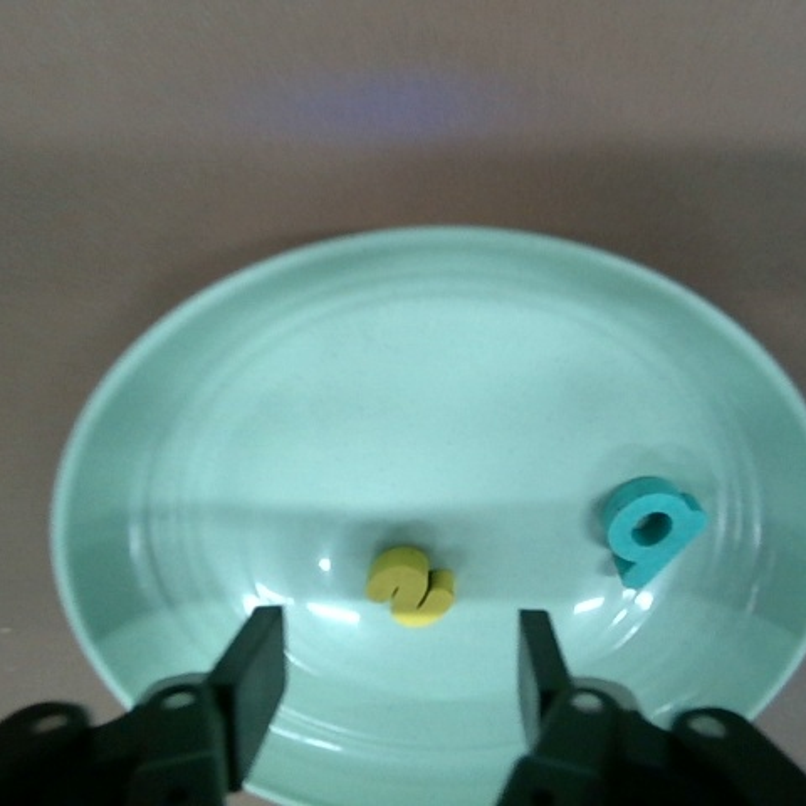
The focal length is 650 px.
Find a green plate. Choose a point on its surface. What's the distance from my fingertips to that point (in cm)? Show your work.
Where the fingertips would meet: pixel (404, 642), depth ≈ 16.4 cm
Green plate: pixel (444, 370), depth ≈ 16.2 cm
Forward = object depth - fingertip depth = 16.2 - 16.4 = -0.2 cm
Right of the fingertips ≈ 1.0 cm
Down from the fingertips ≈ -6.9 cm
Straight-line distance = √(forward² + right² + down²) = √((-0.2)² + 1.0² + (-6.9)²) = 7.0 cm
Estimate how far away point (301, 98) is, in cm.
13.7
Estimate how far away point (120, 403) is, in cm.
14.5
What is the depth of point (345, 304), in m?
0.15
